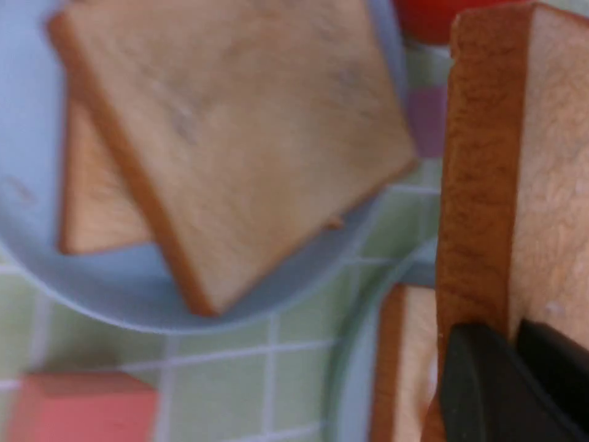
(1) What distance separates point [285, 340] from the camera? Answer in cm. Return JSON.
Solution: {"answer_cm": 24.7}
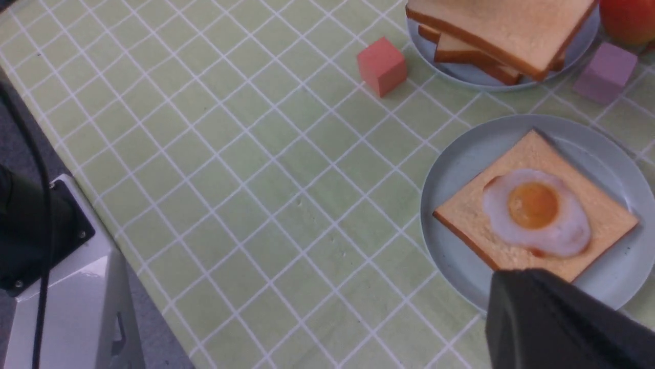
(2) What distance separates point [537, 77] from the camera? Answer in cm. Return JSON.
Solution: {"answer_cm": 33.4}
